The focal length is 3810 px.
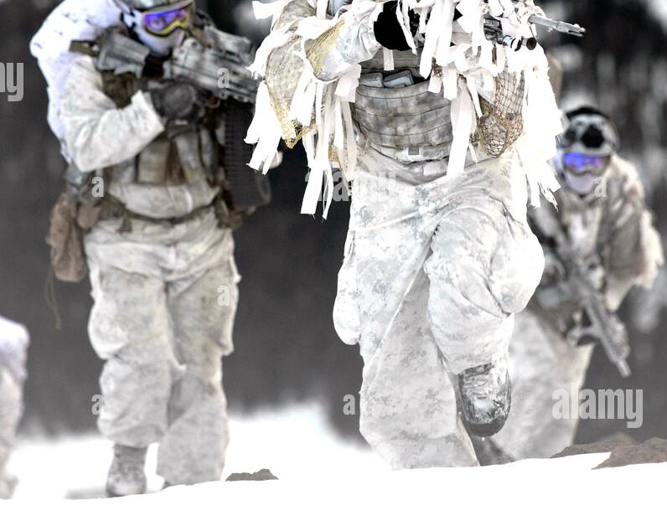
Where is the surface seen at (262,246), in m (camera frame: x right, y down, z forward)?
(-0.30, -0.04, 16.35)

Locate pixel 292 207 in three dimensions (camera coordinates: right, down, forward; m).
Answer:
(-0.17, -0.20, 16.27)

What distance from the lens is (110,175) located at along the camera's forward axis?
12.2 metres

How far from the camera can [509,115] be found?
9387 mm

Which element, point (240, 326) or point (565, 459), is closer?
point (565, 459)

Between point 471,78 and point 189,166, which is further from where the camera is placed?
point 189,166

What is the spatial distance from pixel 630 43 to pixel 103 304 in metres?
4.87

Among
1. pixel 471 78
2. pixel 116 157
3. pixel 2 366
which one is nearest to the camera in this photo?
pixel 471 78

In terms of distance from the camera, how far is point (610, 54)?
16.5m

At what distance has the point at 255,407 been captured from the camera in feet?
54.5

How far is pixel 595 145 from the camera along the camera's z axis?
1321cm

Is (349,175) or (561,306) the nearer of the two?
(349,175)

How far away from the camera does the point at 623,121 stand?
54.9 feet

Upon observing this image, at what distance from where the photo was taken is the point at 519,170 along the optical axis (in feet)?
31.7

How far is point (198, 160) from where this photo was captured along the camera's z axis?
12.1 metres

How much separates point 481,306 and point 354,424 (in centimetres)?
755

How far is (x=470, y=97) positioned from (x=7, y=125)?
7274mm

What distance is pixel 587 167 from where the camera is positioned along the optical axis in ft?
43.6

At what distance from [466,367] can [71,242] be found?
3.36 meters

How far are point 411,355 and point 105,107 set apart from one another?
2533mm

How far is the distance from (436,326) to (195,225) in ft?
9.78

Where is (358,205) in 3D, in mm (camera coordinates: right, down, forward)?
(63, -126, 9734)

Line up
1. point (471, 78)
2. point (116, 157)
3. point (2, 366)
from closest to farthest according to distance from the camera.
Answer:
point (471, 78) → point (116, 157) → point (2, 366)
